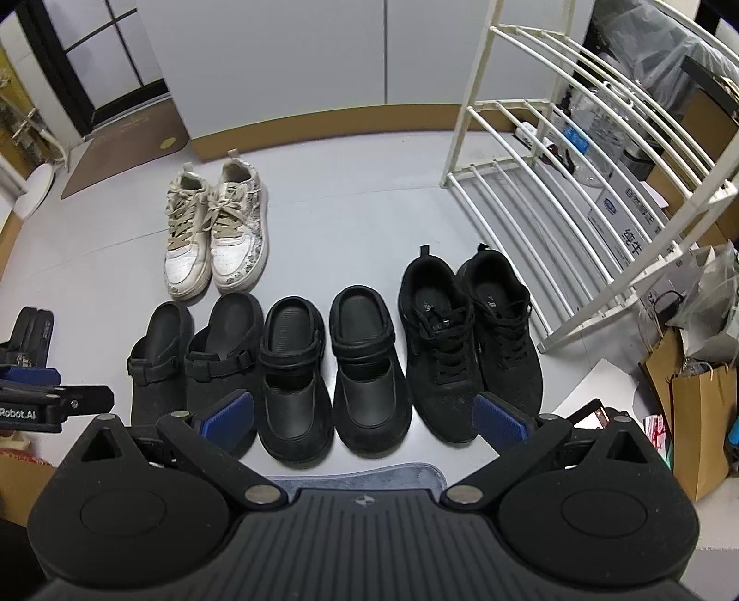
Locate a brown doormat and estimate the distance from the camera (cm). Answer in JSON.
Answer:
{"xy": [124, 148], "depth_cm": 89.2}

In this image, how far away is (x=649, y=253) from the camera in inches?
11.42

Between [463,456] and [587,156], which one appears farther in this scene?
[587,156]

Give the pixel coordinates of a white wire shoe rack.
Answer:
(577,194)

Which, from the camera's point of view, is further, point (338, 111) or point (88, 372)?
point (338, 111)

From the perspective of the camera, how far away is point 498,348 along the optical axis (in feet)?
1.569

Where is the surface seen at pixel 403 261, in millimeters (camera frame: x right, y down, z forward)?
(71, -100, 644)

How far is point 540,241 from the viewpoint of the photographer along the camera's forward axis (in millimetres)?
659

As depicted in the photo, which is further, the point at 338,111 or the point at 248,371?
the point at 338,111

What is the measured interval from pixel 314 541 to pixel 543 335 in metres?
0.622

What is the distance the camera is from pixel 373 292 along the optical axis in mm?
551

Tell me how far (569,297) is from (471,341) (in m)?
0.292

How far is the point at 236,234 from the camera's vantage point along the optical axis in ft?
1.977

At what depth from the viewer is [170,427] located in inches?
3.07

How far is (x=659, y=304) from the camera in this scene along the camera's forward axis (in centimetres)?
53.9

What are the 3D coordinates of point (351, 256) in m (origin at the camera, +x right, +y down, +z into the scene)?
(-0.029, -0.109, 0.651)

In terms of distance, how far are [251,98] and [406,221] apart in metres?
0.465

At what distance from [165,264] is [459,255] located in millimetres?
592

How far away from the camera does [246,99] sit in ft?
2.119
